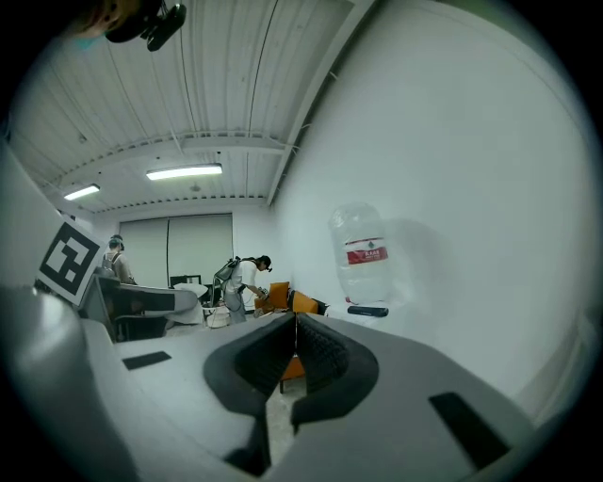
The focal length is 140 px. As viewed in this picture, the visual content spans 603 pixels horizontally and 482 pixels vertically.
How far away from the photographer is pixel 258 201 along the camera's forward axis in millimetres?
3483

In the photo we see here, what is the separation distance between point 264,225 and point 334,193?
248.9cm

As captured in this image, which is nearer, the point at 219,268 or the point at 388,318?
the point at 388,318

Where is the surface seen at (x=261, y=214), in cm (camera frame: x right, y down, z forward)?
(-97.9, -72.4, 343.6)

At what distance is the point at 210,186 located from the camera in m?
2.65

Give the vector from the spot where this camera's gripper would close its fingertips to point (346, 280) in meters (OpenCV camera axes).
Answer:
(0.222, 0.122, 0.537)

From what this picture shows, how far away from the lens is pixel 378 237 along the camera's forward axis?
1.920 feet

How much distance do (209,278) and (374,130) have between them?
370.9 centimetres

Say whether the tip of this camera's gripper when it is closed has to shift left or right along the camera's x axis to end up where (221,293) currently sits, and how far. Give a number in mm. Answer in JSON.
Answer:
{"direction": "left", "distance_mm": 1033}

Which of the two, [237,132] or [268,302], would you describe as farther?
[268,302]

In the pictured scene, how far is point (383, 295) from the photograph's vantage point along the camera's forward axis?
56.1 centimetres

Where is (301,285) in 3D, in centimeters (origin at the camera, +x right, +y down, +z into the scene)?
(1.8, 61.5, 200.1)

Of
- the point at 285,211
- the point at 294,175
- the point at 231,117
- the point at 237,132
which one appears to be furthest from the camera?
the point at 285,211

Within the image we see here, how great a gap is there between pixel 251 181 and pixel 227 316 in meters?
2.75

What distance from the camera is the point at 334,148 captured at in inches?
43.57

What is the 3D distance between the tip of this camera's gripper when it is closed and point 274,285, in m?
2.58

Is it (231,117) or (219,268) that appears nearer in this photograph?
(231,117)

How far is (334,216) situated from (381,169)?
1.375 ft

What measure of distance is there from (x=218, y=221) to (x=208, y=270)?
3.965 ft

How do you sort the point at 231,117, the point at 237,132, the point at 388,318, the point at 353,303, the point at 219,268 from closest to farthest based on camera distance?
1. the point at 388,318
2. the point at 353,303
3. the point at 231,117
4. the point at 237,132
5. the point at 219,268

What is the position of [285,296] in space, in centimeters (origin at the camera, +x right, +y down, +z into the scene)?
(-25.4, 91.0, 234.9)

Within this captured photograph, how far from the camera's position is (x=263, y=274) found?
303.0 centimetres

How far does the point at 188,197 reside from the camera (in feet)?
9.19

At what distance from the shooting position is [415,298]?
21.87 inches

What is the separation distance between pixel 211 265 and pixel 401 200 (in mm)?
3578

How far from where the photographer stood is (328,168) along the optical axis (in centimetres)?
122.2

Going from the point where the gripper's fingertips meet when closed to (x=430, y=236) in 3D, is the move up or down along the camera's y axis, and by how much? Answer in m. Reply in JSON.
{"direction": "up", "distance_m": 0.081}
